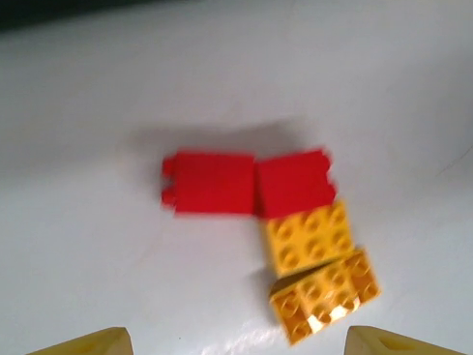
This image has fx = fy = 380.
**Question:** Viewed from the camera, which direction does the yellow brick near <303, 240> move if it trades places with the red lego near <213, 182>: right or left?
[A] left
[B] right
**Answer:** [A] left

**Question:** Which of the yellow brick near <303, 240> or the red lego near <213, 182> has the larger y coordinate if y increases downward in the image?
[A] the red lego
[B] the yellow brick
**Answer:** [B] the yellow brick

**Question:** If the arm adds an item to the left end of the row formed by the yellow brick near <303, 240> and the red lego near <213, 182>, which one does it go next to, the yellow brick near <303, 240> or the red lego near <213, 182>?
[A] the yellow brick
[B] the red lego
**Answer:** [B] the red lego

